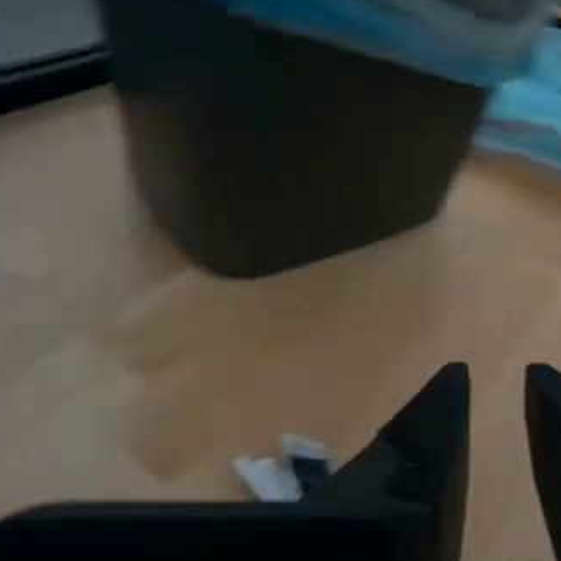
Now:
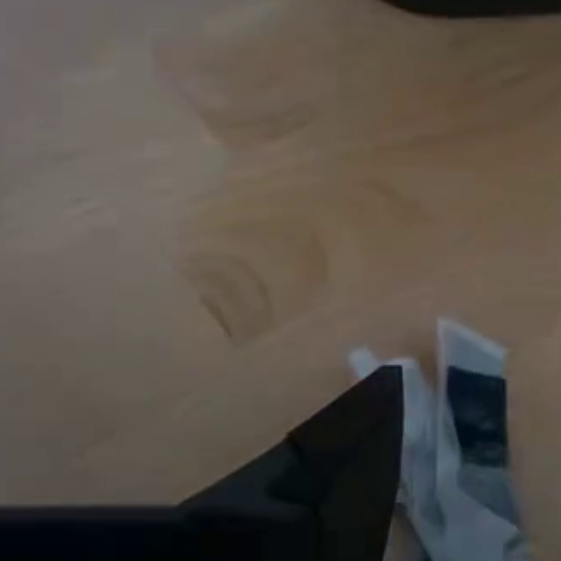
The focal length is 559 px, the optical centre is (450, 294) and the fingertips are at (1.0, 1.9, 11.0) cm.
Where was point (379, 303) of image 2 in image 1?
[245, 434]
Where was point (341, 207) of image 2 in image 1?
[214, 392]
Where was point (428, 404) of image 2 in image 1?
[285, 478]
